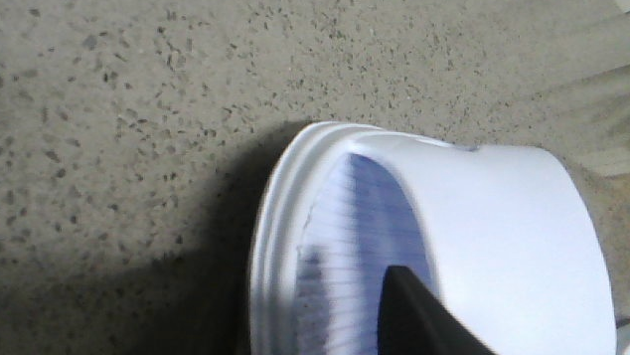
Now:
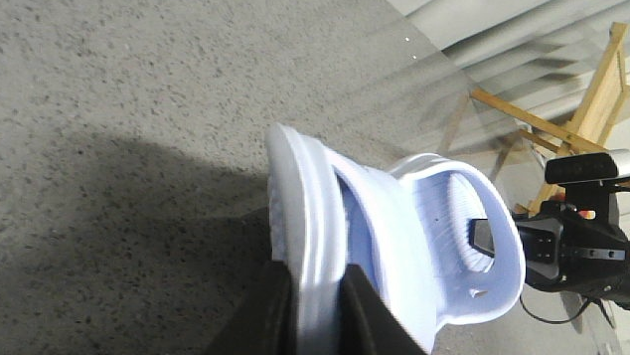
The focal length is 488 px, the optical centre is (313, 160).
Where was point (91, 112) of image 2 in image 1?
[337, 101]
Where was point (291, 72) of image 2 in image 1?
[516, 69]
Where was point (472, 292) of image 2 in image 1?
out of view
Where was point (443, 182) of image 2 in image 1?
out of view
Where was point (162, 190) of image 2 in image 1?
hidden
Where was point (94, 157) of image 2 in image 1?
hidden
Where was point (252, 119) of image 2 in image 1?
[478, 122]
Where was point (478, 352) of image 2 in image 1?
out of view
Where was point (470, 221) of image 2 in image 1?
out of view
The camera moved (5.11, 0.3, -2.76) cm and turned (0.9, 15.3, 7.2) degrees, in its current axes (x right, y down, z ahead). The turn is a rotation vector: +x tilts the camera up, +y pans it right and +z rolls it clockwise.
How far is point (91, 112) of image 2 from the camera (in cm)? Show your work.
In image 1: (337, 101)
Lens distortion: small
With the camera's turn undone = (337, 101) rotated by (-0.9, -15.3, -7.2) degrees = (198, 113)
Shift in x = 198 - 91 = 107 px
Pixels from centre = 198 - 313 = -115 px
Depth = (focal length * move right - pixels from centre * move ahead) / shift = (488 * 5.11 - (-115) * (-2.76)) / 107 = (2493.68 - 317.4) / 107 = 2176.28 / 107 = 20.3 cm
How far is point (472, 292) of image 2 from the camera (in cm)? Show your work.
In image 1: out of view, so can't triangulate
Depth by eye ~ 30.9 cm
